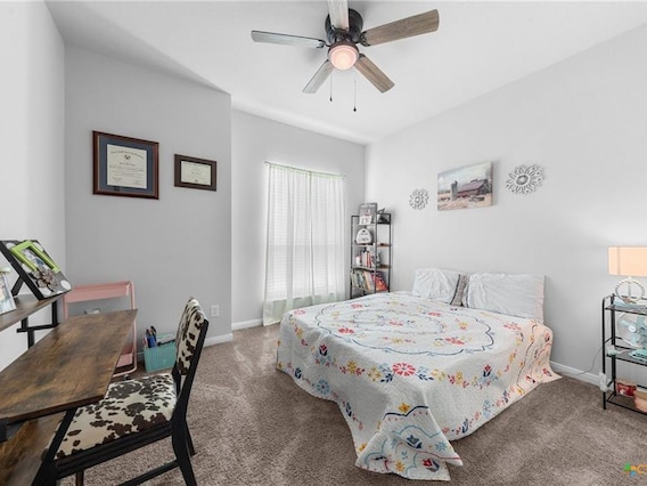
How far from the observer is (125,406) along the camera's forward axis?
1.20 m

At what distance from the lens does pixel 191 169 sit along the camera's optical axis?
2.87m

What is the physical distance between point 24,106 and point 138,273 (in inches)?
59.1

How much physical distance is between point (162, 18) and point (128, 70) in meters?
0.82

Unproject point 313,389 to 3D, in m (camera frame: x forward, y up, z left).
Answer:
(2.09, -1.10, 0.07)

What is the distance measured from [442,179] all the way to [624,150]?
155 centimetres

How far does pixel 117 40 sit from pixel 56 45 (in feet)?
1.36

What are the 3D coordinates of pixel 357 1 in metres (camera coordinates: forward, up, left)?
(1.85, 1.61, -0.23)

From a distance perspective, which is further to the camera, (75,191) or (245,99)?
(245,99)

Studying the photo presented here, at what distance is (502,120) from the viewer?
9.40 feet

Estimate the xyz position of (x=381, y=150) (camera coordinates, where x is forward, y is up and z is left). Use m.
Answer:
(4.37, 1.48, -0.91)

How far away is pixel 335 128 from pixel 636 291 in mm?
3546

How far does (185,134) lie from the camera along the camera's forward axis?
2842 mm

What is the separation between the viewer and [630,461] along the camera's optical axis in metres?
1.47

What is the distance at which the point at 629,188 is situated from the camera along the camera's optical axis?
2.12 m

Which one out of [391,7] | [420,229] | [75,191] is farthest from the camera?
[420,229]

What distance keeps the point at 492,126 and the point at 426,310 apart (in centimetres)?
210

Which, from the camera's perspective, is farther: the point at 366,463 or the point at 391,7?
the point at 391,7

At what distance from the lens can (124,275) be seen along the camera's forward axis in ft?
8.42

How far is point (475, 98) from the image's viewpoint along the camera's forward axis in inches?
122

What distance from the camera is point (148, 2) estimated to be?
74.3 inches

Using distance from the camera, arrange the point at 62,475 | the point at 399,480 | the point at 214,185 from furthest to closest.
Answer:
the point at 214,185 > the point at 399,480 > the point at 62,475

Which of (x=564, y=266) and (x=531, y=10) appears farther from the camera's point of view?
(x=564, y=266)
